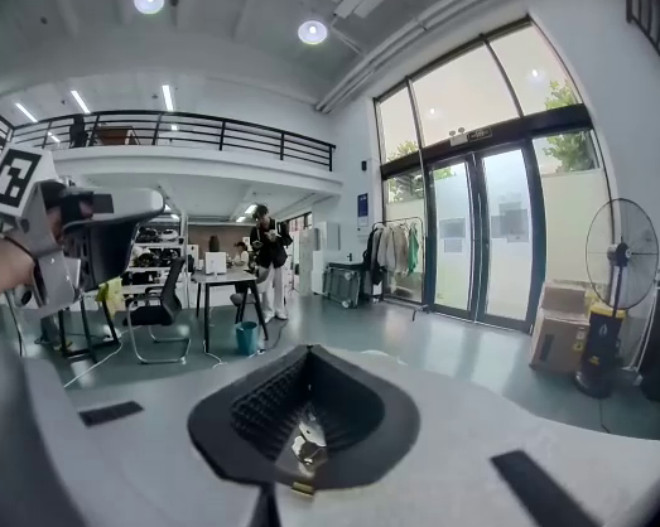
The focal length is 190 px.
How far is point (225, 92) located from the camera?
109.10 inches

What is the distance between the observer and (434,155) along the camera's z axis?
8.446 feet

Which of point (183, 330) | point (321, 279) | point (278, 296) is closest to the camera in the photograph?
point (183, 330)

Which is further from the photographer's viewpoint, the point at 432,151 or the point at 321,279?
the point at 321,279

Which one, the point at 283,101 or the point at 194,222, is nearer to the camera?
the point at 283,101

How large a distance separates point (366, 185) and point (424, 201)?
1.194 metres

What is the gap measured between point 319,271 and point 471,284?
287.6 cm

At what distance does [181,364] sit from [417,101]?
5012 mm

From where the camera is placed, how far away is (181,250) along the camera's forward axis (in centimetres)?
268.8

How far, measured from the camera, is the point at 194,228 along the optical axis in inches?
238.74

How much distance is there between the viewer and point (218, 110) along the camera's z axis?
9.076 ft

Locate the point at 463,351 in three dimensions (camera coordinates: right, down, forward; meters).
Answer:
(1.416, 0.921, 1.728)

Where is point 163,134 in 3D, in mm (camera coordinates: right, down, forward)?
(-2978, -2360, 2243)

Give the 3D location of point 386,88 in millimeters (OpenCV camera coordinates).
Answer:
(1275, -3563, 3011)

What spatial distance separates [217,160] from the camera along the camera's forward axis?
8.611ft

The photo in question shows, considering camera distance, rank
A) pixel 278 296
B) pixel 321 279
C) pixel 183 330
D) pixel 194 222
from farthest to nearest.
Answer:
pixel 194 222
pixel 321 279
pixel 278 296
pixel 183 330

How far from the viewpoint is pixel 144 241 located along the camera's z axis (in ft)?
7.470

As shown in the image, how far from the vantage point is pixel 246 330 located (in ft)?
5.479

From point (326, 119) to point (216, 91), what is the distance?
271.6 cm

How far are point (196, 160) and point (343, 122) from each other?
3.370 m

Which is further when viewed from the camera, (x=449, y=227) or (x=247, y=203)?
(x=247, y=203)

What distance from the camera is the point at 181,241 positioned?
2.595 meters

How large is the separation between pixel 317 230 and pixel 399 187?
80.95 inches
